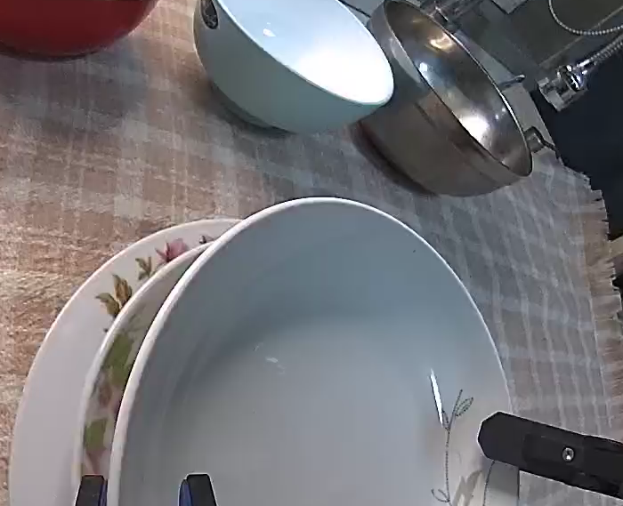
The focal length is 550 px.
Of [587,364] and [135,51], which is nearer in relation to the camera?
[135,51]

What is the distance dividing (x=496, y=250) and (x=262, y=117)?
256mm

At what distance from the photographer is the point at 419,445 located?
20.7 centimetres

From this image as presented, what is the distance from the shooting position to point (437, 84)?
39.9 centimetres

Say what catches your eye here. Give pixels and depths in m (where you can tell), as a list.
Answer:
- pale blue bowl [291,43]: 0.303 m
- steel bowl [450,105]

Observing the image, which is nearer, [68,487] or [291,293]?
[68,487]

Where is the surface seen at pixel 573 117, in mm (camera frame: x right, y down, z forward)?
(392, -205, 721)

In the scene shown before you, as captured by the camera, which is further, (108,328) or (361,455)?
(361,455)

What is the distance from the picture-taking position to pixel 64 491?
4.89 inches

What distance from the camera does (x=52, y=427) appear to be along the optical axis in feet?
0.43

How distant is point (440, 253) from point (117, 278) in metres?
0.25

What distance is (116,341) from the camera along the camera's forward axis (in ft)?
0.46

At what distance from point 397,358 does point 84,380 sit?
0.12 meters

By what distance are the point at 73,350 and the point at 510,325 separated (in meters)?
0.35

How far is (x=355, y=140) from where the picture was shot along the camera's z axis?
35.7 centimetres

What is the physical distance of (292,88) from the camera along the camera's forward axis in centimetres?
23.8

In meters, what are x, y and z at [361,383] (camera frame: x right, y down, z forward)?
(0.020, 0.047, 0.199)

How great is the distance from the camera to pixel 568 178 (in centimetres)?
66.1
